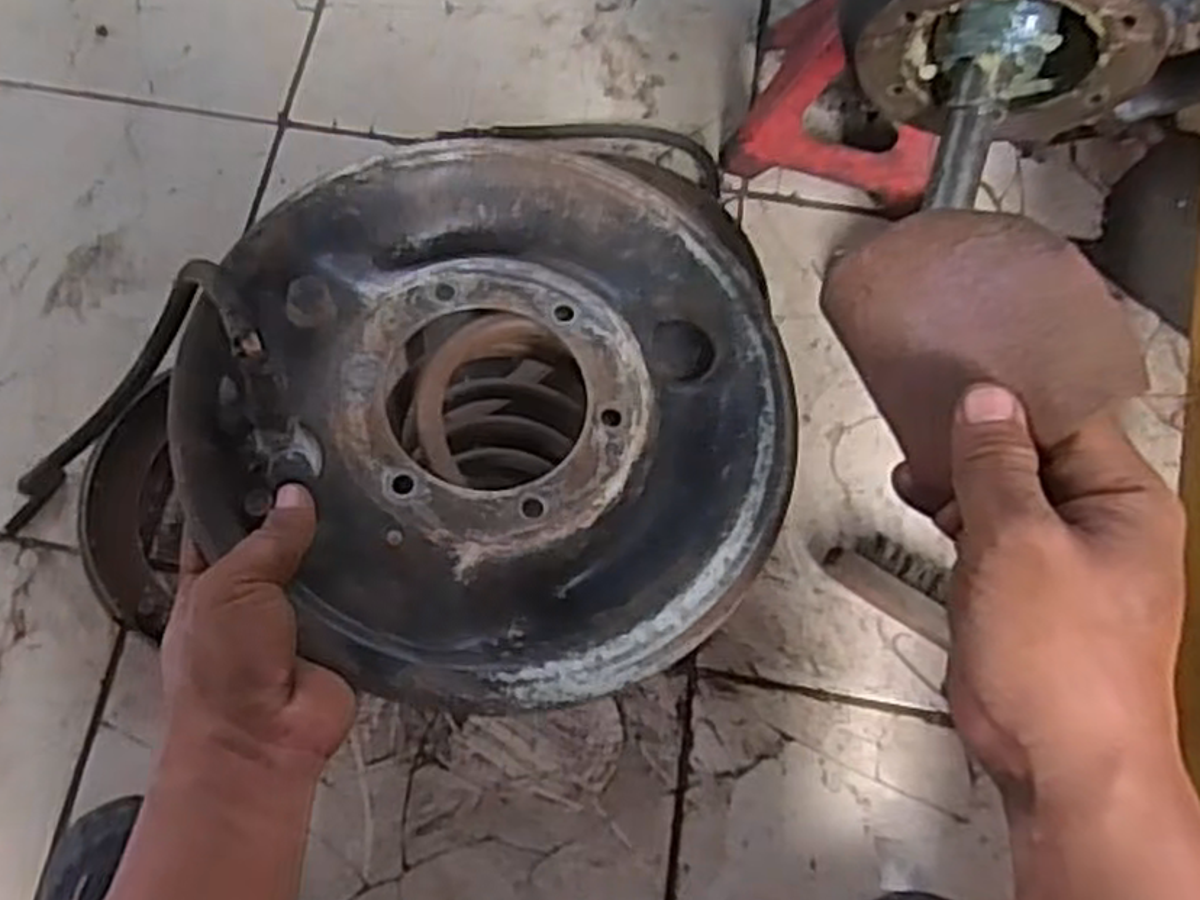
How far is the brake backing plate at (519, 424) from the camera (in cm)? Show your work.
Edges: (166, 424), (796, 424)
True size ≈ 28.1 cm
Size in the image = 796 − 166 = 630 px
Focal length ≈ 1020 px
Distance = focal length × true size ÷ size in the image = 1020 × 28.1 ÷ 630 = 45.5 cm
